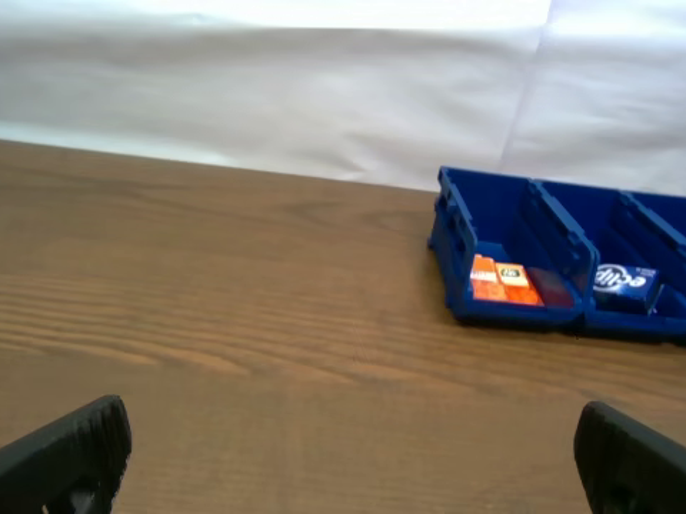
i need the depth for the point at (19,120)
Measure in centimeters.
Depth: 57.2 cm.
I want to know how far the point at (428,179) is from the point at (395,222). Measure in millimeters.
101 mm or so.
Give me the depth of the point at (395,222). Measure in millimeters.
Approximately 538 mm.
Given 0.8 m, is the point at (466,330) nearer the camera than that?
yes
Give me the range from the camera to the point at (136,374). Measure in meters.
I'd say 0.308 m.
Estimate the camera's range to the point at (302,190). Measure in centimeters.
Estimated at 57.9 cm.
